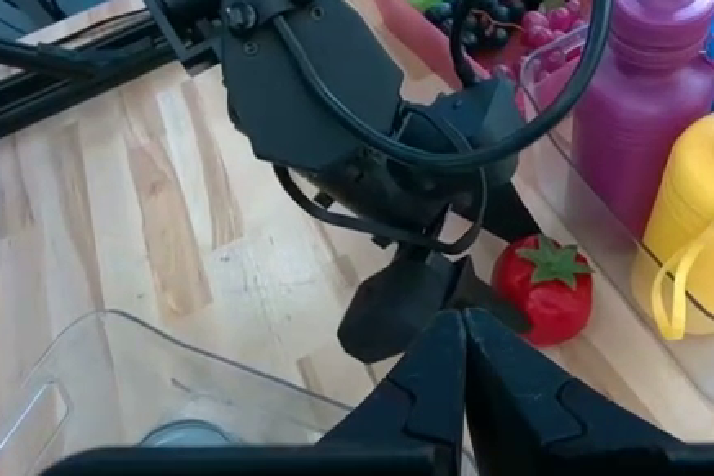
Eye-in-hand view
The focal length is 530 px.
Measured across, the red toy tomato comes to 2.0in.
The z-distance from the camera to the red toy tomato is 12.5in.
